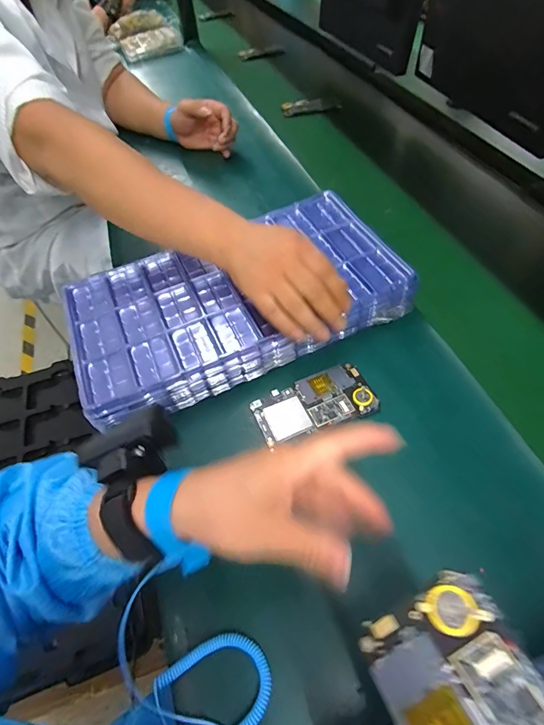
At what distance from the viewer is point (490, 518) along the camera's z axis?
348mm

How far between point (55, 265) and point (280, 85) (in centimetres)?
77.5

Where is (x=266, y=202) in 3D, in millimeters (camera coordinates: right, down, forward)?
(-8, -256, 616)

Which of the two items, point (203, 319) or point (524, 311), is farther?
point (524, 311)

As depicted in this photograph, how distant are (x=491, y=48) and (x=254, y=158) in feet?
1.371

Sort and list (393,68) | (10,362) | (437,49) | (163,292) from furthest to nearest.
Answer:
(10,362) > (393,68) > (437,49) > (163,292)

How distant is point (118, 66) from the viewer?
2.746ft

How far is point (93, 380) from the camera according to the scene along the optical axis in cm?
40.7

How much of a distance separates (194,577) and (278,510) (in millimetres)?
157

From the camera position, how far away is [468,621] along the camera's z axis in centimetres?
17.8

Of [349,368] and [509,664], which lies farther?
[349,368]

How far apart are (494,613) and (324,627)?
0.165 meters

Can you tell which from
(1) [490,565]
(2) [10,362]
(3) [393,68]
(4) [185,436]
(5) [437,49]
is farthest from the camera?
(2) [10,362]

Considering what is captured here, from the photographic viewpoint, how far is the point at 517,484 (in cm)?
34.8

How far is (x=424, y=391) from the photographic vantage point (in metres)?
0.433

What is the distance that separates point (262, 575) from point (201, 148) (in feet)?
2.485

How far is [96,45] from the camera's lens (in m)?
0.789

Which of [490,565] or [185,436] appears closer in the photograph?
[490,565]

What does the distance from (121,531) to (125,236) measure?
0.500 m

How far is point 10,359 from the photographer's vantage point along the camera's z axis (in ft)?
4.667

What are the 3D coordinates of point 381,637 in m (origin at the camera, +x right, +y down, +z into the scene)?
(0.054, 0.136, 0.190)

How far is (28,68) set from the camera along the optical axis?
0.446 meters

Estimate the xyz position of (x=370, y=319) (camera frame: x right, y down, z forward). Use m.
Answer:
(0.117, -0.051, 0.454)
